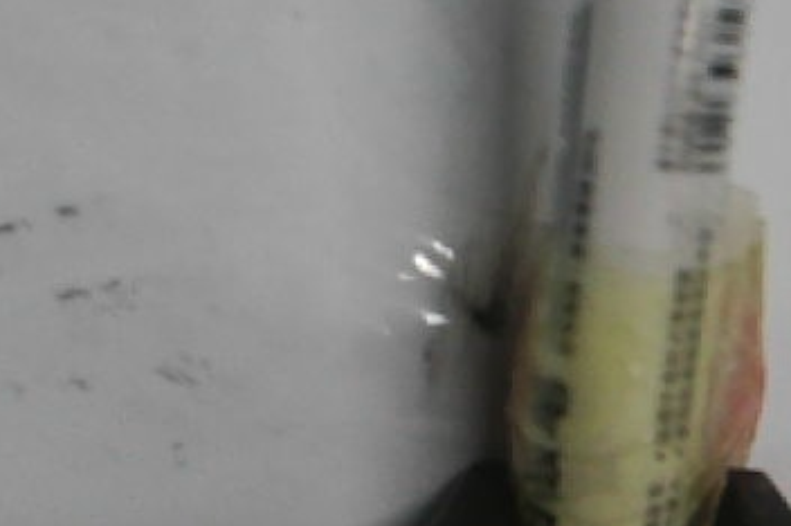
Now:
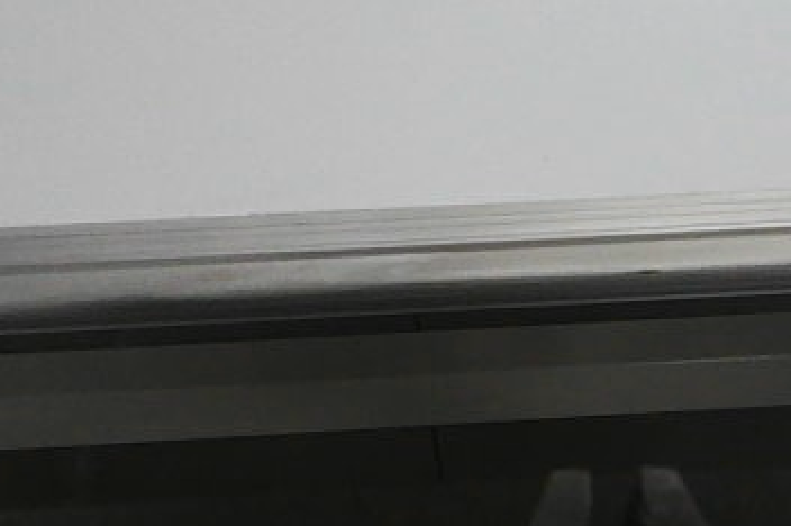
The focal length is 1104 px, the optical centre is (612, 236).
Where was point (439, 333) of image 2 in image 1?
out of view
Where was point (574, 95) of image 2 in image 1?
out of view
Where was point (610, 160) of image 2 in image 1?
out of view
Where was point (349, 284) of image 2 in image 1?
out of view
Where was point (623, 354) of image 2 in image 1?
out of view
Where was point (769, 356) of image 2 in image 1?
out of view
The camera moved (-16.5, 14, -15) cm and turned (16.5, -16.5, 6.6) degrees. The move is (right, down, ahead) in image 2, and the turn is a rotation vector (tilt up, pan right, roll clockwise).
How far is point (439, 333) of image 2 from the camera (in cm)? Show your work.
Match in image 1: out of view, so can't triangulate
Estimated depth ≈ 24.0 cm
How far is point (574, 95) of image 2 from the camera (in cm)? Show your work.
Match in image 1: out of view, so can't triangulate
Estimated depth ≈ 24.7 cm
